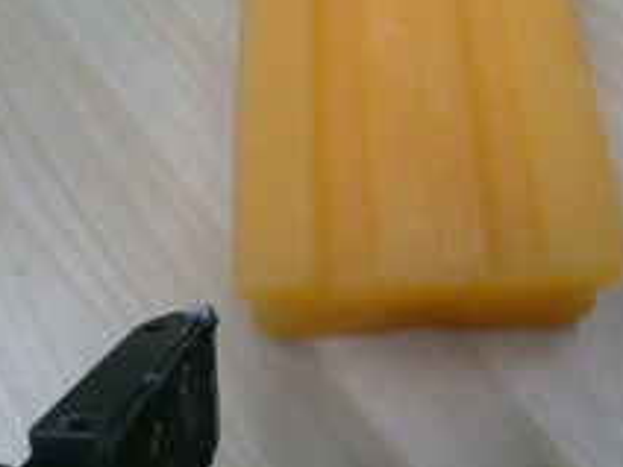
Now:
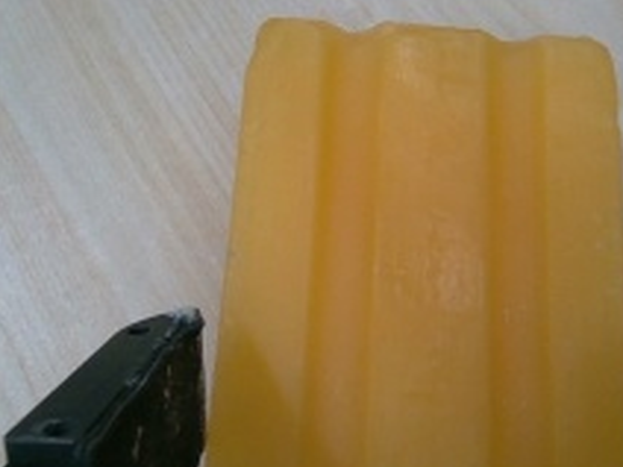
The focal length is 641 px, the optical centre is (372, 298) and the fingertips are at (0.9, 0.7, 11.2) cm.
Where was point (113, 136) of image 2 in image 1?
[134, 16]
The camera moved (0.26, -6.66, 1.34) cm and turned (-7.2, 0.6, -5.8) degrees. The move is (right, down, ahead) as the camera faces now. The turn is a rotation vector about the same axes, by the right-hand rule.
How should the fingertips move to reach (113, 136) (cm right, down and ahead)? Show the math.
Same point in image 1: (134, 16)
Lens distortion: small
With the camera's turn undone = (134, 16) rotated by (7.2, -0.6, 5.8) degrees = (146, -113)
Parallax in y = -113 − 136 = -249 px
Pixels from centre = -113 − 298 = -411 px
Depth = (focal length × move down − pixels from centre × move ahead) / parallax = (641 × (-6.66) − (-411) × 1.34) / (-249) = (-4269.06 − (-550.74)) / (-249) = -3718.32 / (-249) = 14.9 cm
Right of the camera = (x − centre x) × depth / focal length = (113 − 372) × 14.9 / 641 = -6.0 cm
Down from the camera = (y − centre y) × depth / focal length = (136 − 298) × 14.9 / 641 = -3.8 cm
From the fingertips = (right, down, depth) − fingertips = (-6.0, -3.8, 14.9) − (0.9, 0.7, 11.2) = (-6.9, -4.5, 3.7) cm
If I closed now, would that point be between the fingertips? no
